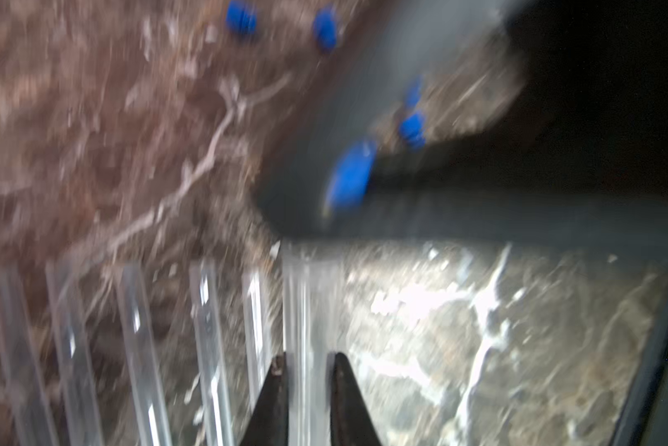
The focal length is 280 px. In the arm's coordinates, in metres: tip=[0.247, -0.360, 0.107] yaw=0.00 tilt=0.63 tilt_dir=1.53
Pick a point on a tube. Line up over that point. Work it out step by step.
Tube: at (217, 419)
Where the gripper would land: (300, 313)
Error right in the picture ≈ -0.053 m
Error up in the picture ≈ -0.061 m
Picture right, in the arm's axes = (cos(yaw), sin(yaw)) = (cos(0.00), sin(0.00)) = (1.000, 0.000)
Picture up, in the arm's axes = (-sin(yaw), cos(yaw)) = (0.000, 1.000)
Move = error right × picture right + error up × picture up = -0.053 × (1.000, 0.000) + (-0.061) × (0.000, 1.000) = (-0.053, -0.061) m
New position = tip + move = (0.247, -0.360) + (-0.053, -0.061) = (0.194, -0.421) m
Length of the move = √((-0.053)² + (-0.061)²) = 0.081 m
Lined up before moving (within 0.02 m)? 0.081 ≥ 0.02, so no
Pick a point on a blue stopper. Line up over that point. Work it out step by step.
Blue stopper: at (242, 20)
Where the gripper would land: (300, 313)
Error right in the picture ≈ -0.044 m
Error up in the picture ≈ 0.202 m
Picture right, in the arm's axes = (cos(yaw), sin(yaw)) = (cos(0.00), sin(0.00)) = (1.000, 0.000)
Picture up, in the arm's axes = (-sin(yaw), cos(yaw)) = (0.000, 1.000)
Move = error right × picture right + error up × picture up = -0.044 × (1.000, 0.000) + 0.202 × (0.000, 1.000) = (-0.044, 0.202) m
New position = tip + move = (0.247, -0.360) + (-0.044, 0.202) = (0.203, -0.158) m
Length of the move = √((-0.044)² + 0.202²) = 0.207 m
Lined up before moving (within 0.02 m)? 0.207 ≥ 0.02, so no
